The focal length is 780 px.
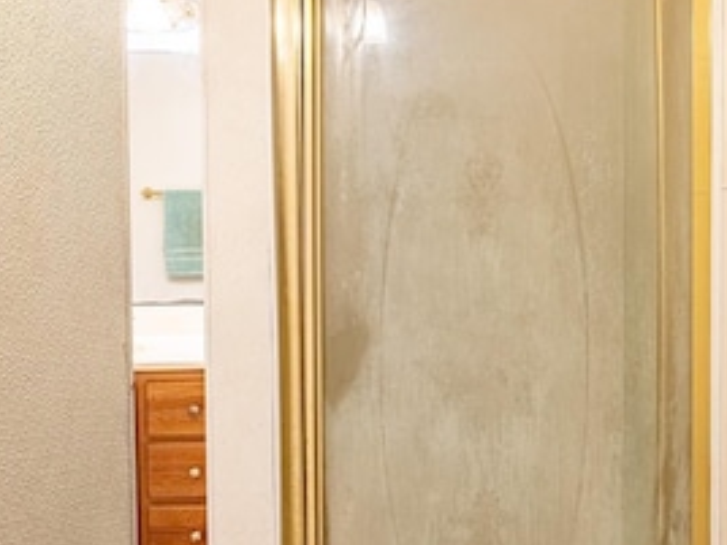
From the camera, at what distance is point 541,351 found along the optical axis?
1.69m

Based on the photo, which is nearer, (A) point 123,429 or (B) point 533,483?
(A) point 123,429

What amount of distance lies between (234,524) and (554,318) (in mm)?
804

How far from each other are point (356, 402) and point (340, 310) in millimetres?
208

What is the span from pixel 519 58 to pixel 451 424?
32.1 inches

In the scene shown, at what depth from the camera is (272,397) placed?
1.67 m

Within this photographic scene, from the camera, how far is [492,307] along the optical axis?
1.70 m

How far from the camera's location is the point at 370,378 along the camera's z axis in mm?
1739

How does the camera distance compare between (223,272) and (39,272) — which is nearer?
(39,272)

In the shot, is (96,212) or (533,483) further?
(533,483)

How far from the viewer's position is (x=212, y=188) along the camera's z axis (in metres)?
1.64

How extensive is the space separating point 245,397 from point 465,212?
608 mm

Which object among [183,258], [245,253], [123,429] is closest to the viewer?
[123,429]

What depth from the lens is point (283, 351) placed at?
5.60 ft

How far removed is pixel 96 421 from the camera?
0.85m

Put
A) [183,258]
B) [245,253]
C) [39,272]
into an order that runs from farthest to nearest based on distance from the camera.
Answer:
[183,258]
[245,253]
[39,272]

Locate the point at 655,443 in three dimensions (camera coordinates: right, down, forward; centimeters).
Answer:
(64, 37, 166)

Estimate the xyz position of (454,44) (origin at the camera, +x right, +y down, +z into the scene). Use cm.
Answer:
(20, -49, 166)

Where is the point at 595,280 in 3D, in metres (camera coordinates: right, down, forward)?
(0.51, 0.02, 1.66)

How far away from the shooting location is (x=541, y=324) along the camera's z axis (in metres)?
1.69

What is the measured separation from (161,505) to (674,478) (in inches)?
52.8

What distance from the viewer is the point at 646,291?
1.64 m

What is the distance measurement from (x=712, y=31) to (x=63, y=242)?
136cm
